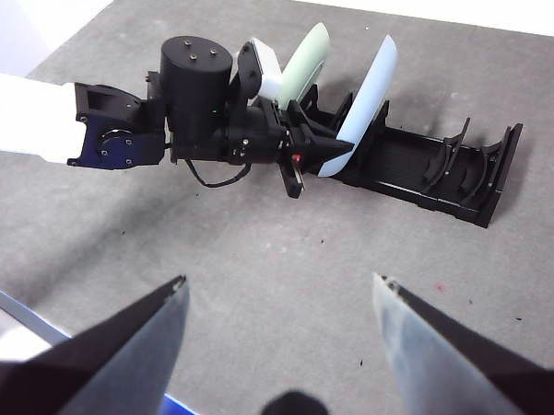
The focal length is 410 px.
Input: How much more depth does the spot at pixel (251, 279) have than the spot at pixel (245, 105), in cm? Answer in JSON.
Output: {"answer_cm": 15.3}
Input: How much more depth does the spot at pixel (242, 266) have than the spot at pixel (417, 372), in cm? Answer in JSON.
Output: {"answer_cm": 46.4}
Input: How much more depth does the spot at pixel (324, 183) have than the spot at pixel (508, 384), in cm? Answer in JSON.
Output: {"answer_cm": 54.8}
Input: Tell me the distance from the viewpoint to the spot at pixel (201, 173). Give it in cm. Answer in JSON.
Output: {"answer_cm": 67.1}
